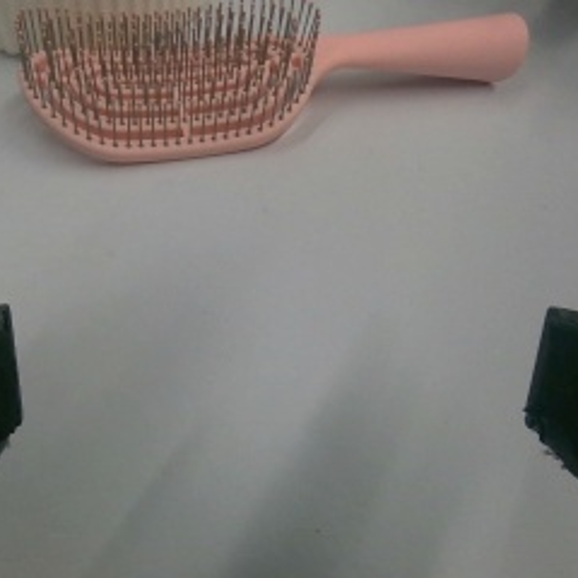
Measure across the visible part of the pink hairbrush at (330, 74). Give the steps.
Physical size ~ 22.2 cm
Endpoints: (22, 89), (518, 66)
Size in the image = sqrt((518 - 22)**2 + (89 - 66)**2) = 497 px
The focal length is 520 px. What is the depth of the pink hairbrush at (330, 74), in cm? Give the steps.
Distance from the camera = focal length * physical size / size in the image = 520 * 22.2 / 497 = 23.2 cm
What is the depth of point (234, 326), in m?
0.167
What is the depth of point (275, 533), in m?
0.132
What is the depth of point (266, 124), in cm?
21.2
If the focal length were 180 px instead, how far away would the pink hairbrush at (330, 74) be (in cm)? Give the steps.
Distance from the camera = focal length * physical size / size in the image = 180 * 22.2 / 497 = 8.0 cm
